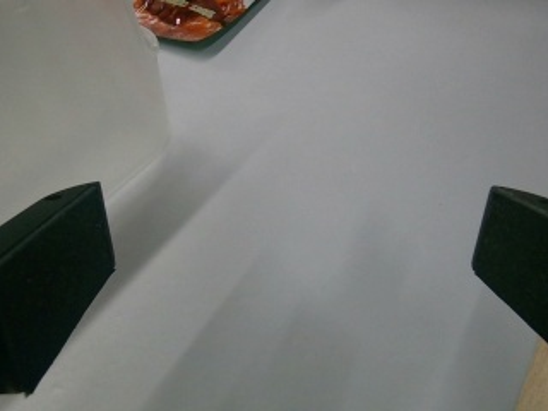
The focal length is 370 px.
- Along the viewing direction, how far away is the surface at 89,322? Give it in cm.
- It's about 13.7 cm away.
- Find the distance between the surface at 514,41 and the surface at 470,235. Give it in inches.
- Close to 6.2 in.
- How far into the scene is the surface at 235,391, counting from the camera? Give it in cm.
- I'd say 12.3 cm.
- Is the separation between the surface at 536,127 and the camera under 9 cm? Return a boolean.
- False
